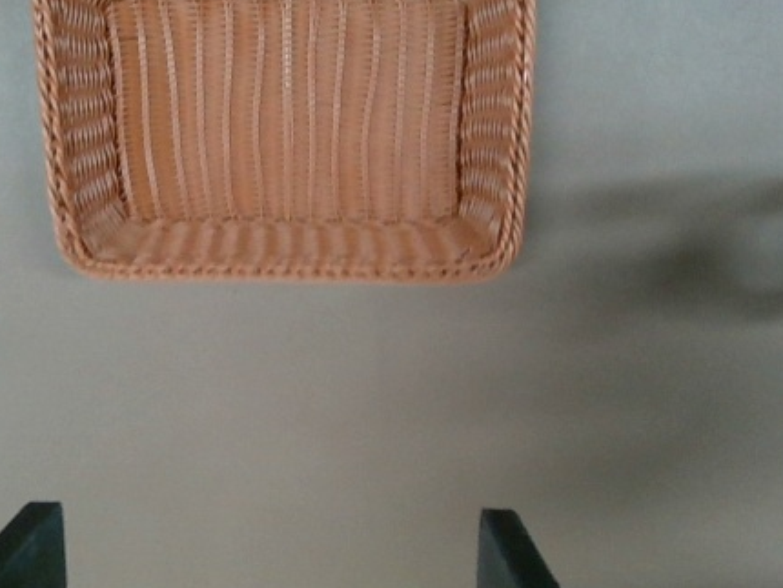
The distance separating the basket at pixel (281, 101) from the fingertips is 44 cm.
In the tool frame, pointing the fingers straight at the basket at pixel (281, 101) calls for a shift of 2 cm left and 17 cm up.
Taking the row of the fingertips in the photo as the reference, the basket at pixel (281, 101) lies above it.
